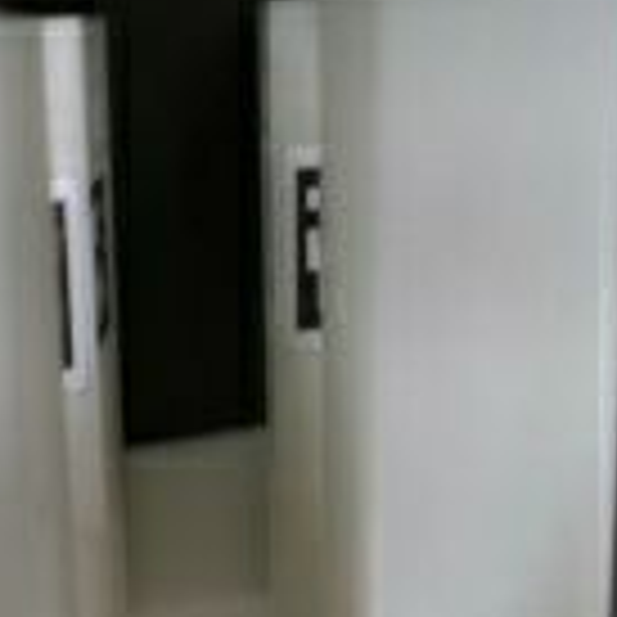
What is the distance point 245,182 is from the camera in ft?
0.606

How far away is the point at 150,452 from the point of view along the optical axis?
154 millimetres

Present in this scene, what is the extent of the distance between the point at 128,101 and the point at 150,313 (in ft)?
0.101

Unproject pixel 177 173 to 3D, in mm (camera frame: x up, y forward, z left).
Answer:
(20, 181, 34)

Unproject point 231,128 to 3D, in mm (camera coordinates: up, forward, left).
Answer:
(26, 183, 20)

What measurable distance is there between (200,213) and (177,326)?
18 mm

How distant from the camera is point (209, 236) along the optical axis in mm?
184

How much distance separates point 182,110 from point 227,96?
12 millimetres

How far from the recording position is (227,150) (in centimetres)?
18.3

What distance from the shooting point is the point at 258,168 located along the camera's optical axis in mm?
185

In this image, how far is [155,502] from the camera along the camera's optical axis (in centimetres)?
15.1

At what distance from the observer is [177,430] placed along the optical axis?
0.608 feet

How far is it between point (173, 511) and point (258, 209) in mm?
55

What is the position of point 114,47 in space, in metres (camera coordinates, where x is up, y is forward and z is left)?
(0.037, 0.176, 0.048)

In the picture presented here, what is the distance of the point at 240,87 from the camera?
0.183m

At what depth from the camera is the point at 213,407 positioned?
0.187m
